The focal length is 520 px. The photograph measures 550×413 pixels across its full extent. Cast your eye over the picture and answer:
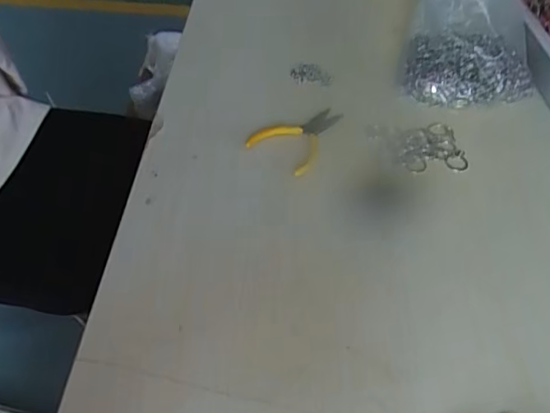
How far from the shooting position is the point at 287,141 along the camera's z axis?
559 mm

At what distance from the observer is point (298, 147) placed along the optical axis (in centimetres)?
55.1

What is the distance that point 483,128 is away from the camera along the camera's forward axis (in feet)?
1.876

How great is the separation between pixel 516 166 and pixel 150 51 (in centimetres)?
119.8

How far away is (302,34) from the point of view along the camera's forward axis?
3.396ft

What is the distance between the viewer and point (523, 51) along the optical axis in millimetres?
612

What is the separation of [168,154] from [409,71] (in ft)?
1.008

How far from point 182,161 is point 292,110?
0.192m

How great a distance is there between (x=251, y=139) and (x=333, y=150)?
3.43 inches

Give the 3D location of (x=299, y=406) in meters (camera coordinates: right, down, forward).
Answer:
(0.018, 0.141, 0.366)

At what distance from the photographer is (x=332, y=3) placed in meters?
0.942

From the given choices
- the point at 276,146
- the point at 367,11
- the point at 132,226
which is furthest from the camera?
the point at 367,11

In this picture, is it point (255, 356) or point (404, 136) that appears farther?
point (404, 136)

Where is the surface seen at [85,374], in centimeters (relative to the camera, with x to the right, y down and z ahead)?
(-13.8, 12.2, 37.8)

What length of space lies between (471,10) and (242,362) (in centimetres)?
54.8

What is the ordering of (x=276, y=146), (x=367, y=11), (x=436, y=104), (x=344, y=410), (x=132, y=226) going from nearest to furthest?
(x=344, y=410), (x=132, y=226), (x=276, y=146), (x=436, y=104), (x=367, y=11)

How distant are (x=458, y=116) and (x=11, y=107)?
2.795ft

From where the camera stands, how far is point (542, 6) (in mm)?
622

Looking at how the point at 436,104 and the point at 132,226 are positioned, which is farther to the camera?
the point at 436,104

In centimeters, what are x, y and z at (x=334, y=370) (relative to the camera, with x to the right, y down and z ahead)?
(4.4, 12.2, 38.4)

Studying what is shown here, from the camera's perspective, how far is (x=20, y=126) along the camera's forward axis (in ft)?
3.345

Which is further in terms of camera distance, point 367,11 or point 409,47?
point 367,11

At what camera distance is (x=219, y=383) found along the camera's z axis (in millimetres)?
373
